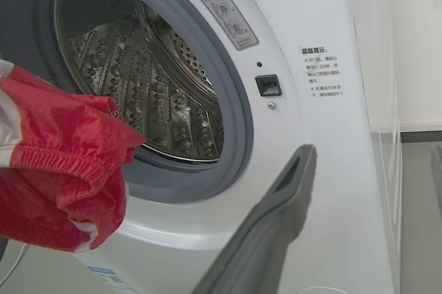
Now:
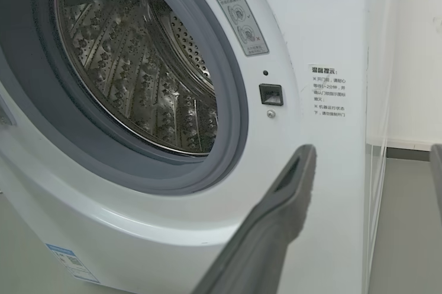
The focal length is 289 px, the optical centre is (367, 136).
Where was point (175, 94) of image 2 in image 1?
[187, 109]
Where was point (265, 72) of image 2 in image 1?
[259, 64]
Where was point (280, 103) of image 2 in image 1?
[279, 93]
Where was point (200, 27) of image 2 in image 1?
[189, 28]
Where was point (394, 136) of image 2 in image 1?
[406, 120]
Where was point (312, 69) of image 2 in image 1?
[302, 51]
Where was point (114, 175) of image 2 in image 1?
[137, 190]
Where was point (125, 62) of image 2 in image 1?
[135, 84]
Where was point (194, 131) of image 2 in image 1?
[210, 142]
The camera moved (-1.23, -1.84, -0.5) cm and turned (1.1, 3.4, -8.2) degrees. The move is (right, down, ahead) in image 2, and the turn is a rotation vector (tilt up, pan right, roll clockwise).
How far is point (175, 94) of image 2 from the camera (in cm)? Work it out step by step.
Same point in image 1: (187, 109)
Lens distortion: small
Corrected for the turn = (187, 109) rotated by (-1.1, -3.4, 8.2) degrees = (168, 86)
Shift in y = 86 − 94 = -8 px, too small to triangulate
Depth by eye ≈ 68.7 cm
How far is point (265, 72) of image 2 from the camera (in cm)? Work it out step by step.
Same point in image 1: (259, 64)
Lens distortion: small
Corrected for the turn = (259, 64) rotated by (-1.1, -3.4, 8.2) degrees = (251, 52)
Shift in y = 52 − 72 = -20 px
Pixels from centre = 52 − 136 = -84 px
Depth = (focal length × move down − pixels from centre × move ahead) ÷ shift = (289 × (-1.84) − (-84) × (-0.5)) ÷ (-20) = (-531.76 − 42) ÷ (-20) = -573.76 ÷ (-20) = 28.7 cm
